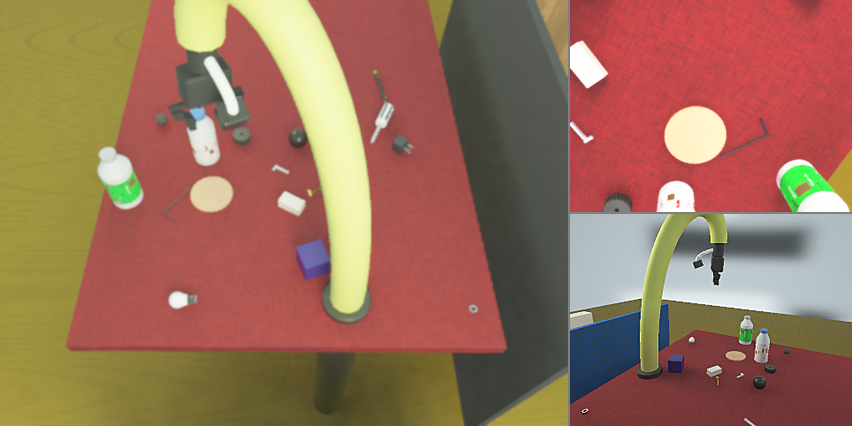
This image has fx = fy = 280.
> Verify: the block at (584, 64) has smaller depth from the camera than the hex key at (749, 142).
Yes
> Give the depth of point (794, 100) relative to the camera. Use inches.
About 16.1 inches
> distance camera the coaster at (695, 135)
Use inches.
About 15.9 inches
> How far does point (621, 29) lie from the point of view of this shot, in inches?
About 13.9 inches
